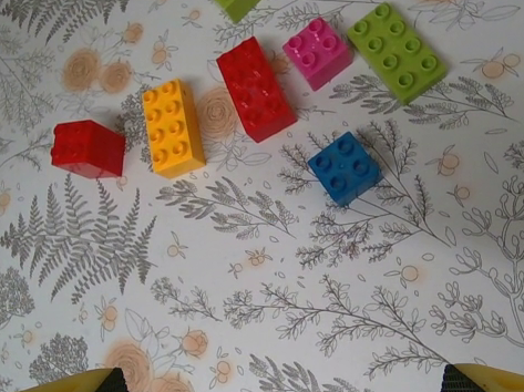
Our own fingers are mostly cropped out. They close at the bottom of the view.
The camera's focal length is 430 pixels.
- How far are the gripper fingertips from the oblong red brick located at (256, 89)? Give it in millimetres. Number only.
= 227
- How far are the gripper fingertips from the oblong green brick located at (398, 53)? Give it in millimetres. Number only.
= 231
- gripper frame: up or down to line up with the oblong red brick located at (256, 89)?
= up
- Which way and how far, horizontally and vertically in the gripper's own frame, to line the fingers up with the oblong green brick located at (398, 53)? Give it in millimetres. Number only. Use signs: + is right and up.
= (73, 54)
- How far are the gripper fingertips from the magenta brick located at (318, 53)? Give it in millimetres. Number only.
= 230
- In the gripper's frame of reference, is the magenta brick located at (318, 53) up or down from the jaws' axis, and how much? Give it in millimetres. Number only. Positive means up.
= 53
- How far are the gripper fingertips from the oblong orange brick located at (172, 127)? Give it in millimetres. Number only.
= 239
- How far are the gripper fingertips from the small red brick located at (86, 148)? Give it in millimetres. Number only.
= 261
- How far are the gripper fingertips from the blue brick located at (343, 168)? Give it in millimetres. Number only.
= 178
